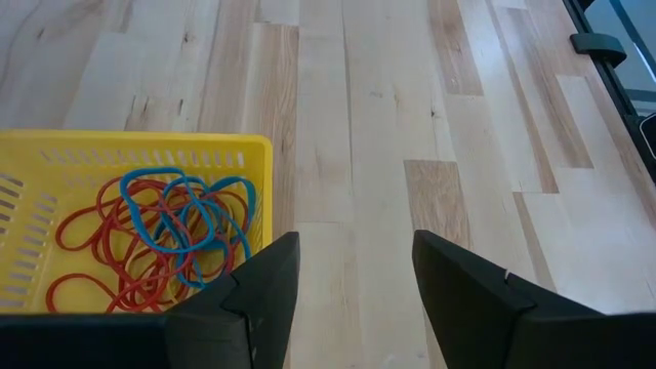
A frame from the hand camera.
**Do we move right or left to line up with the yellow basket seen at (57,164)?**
left

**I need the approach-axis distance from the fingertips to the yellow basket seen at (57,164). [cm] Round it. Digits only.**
10

